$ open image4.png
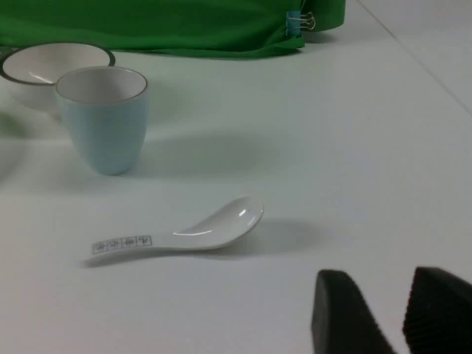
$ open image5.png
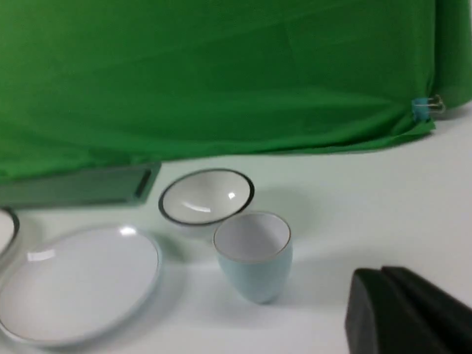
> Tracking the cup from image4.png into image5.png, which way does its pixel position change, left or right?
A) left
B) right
B
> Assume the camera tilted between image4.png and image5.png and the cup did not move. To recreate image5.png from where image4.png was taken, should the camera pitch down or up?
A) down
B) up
B
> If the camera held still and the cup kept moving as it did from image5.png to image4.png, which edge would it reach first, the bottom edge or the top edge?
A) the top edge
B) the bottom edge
A
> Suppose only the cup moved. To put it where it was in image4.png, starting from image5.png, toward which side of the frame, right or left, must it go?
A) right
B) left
B
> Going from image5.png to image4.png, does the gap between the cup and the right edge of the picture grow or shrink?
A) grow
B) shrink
A
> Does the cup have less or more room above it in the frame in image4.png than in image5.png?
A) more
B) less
B
